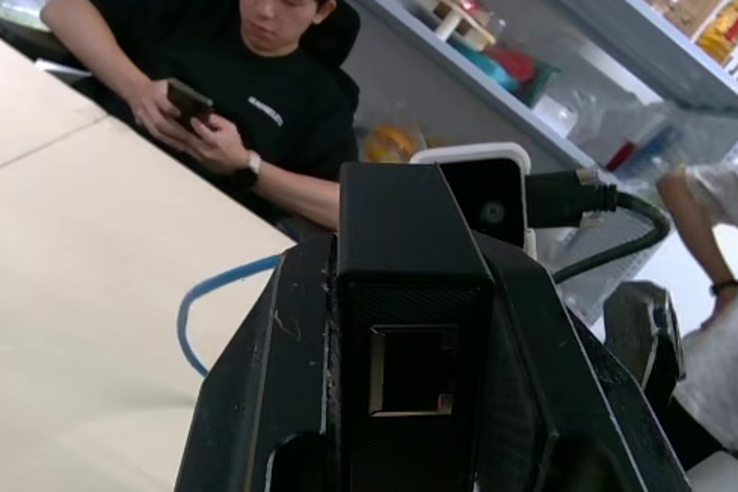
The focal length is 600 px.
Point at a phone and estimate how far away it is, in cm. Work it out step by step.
Pixel: (192, 101)
Opposite edges: (168, 95), (205, 118)
Size in the image = √((205 − 168)² + (118 − 95)²) = 44 px
True size ≈ 6.3 cm
Distance from the camera = focal length × true size ÷ size in the image = 600 × 6.3 ÷ 44 = 85.9 cm
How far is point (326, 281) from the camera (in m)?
0.076
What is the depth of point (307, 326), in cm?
6.6
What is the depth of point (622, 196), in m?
0.231
